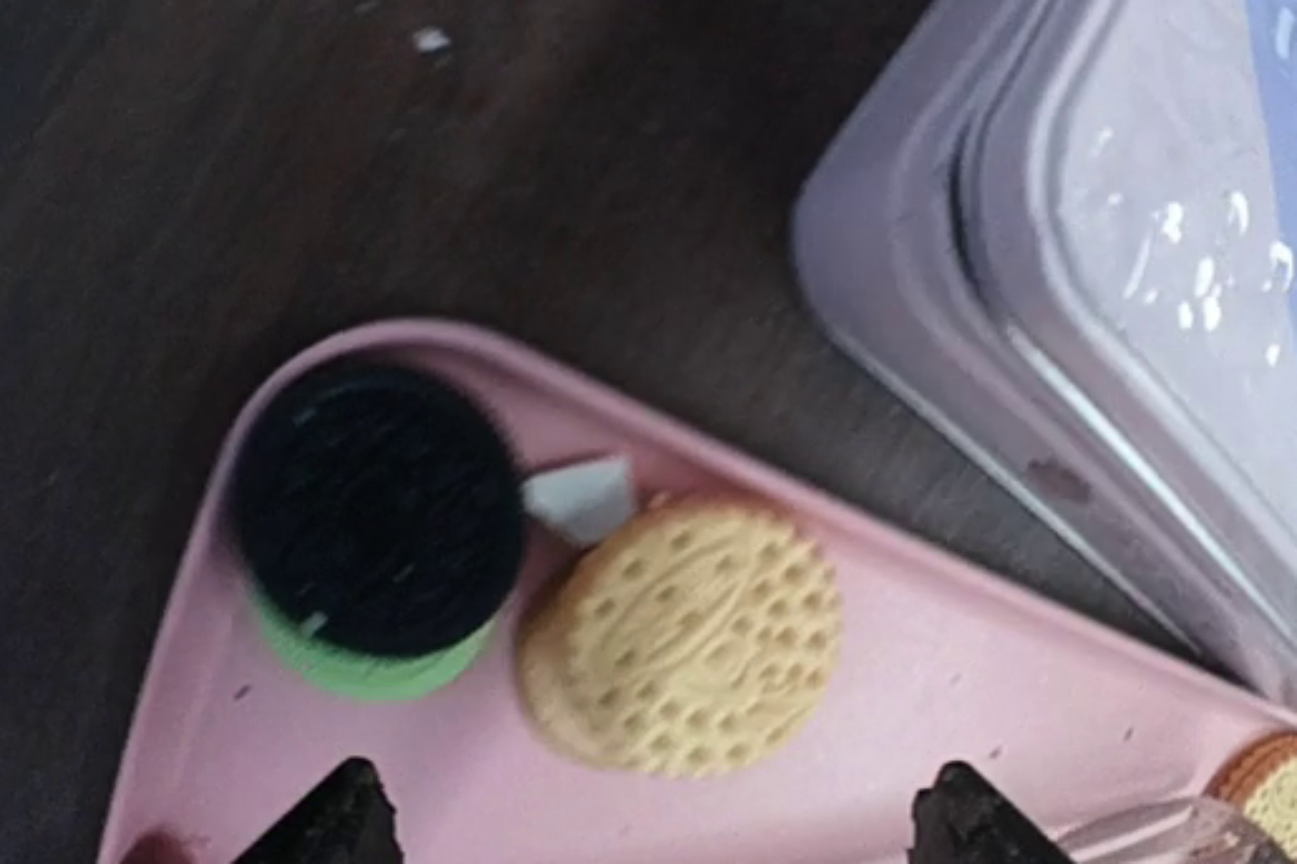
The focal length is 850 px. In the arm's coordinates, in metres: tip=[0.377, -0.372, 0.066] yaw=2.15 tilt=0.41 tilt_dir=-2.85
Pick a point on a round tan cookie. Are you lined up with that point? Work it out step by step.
Round tan cookie: pixel (678, 636)
Going straight down, the gripper lands at: (630, 706)
Gap right in the picture: about 0.008 m
Gap up in the picture: about 0.012 m
Picture right, in the arm's axes = (cos(yaw), sin(yaw)) = (cos(2.15), sin(2.15)) = (-0.547, 0.837)
Picture up, in the arm's axes = (-sin(yaw), cos(yaw)) = (-0.837, -0.547)
Move = gap right * picture right + gap up * picture up = 0.008 * (-0.547, 0.837) + 0.012 * (-0.837, -0.547) = (-0.014, 0.000) m
Target = tip + move = (0.377, -0.372) + (-0.014, 0.000) = (0.363, -0.372) m
Length of the move = sqrt((-0.014)^2 + 0.000^2) = 0.014 m
Lined up (within 0.02 m)? 0.014 < 0.02, so yes
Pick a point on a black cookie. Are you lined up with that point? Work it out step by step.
Black cookie: pixel (376, 510)
Going straight down, the gripper lands at: (630, 706)
Gap right in the picture: about -0.037 m
Gap up in the picture: about 0.033 m
Picture right, in the arm's axes = (cos(yaw), sin(yaw)) = (cos(2.15), sin(2.15)) = (-0.547, 0.837)
Picture up, in the arm's axes = (-sin(yaw), cos(yaw)) = (-0.837, -0.547)
Move = gap right * picture right + gap up * picture up = -0.037 * (-0.547, 0.837) + 0.033 * (-0.837, -0.547) = (-0.007, -0.049) m
Target = tip + move = (0.377, -0.372) + (-0.007, -0.049) = (0.370, -0.421) m
Length of the move = sqrt((-0.007)^2 + (-0.049)^2) = 0.049 m
Lined up (within 0.02 m)? 0.049 >= 0.02, so no
